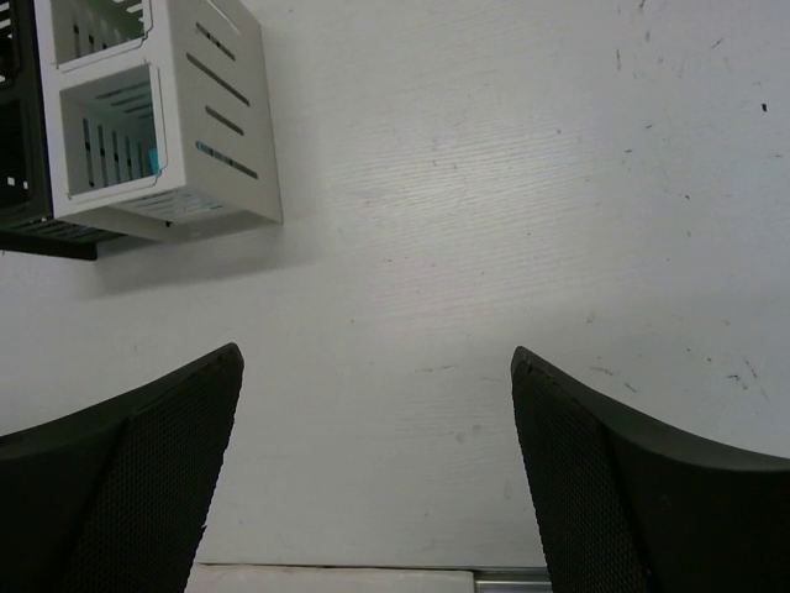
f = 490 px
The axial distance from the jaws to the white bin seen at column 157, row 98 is 21.3 cm.
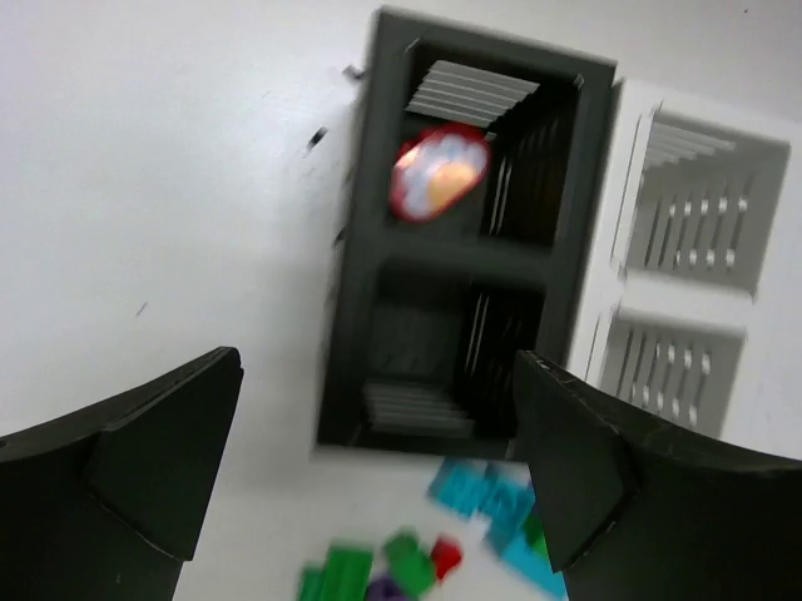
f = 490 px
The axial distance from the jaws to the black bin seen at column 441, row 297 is 12.9 cm.
